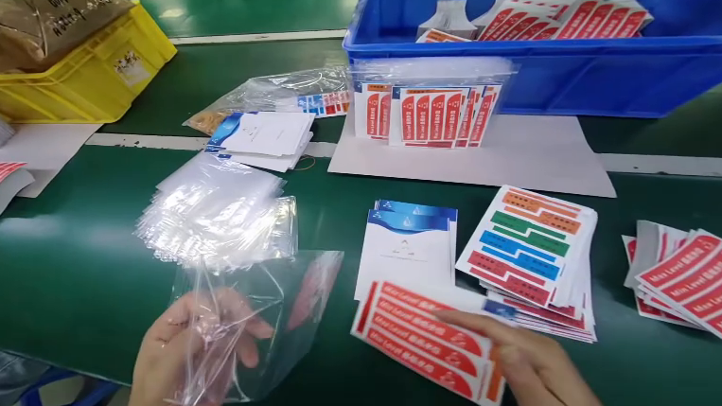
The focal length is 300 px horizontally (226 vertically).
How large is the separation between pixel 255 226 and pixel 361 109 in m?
0.277

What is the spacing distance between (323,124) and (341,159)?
0.106 m

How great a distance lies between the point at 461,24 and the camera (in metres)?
0.489

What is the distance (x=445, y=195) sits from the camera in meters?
0.450

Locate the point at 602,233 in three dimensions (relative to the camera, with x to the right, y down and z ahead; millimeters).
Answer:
(283, 41, 414)

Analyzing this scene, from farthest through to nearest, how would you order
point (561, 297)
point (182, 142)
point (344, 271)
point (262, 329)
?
point (182, 142) → point (344, 271) → point (561, 297) → point (262, 329)

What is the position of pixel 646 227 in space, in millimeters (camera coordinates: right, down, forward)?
(313, 29, 393)

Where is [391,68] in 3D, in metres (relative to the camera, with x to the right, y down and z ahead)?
(0.043, -0.237, 0.370)

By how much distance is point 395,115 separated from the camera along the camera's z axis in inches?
16.28

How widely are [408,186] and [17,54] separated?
700mm

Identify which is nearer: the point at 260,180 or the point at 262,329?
the point at 262,329

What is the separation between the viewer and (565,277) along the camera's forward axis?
344 millimetres

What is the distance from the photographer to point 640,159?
45.5 centimetres

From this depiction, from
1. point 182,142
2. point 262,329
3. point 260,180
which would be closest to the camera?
point 262,329

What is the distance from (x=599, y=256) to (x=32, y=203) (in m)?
0.882

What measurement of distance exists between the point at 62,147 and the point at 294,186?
549mm

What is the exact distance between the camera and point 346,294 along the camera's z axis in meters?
0.377

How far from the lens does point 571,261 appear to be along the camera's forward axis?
350 millimetres

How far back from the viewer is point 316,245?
407mm

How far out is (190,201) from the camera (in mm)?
437

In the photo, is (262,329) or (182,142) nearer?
(262,329)

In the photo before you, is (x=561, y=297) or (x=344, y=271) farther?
(x=344, y=271)

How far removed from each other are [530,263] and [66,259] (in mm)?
673
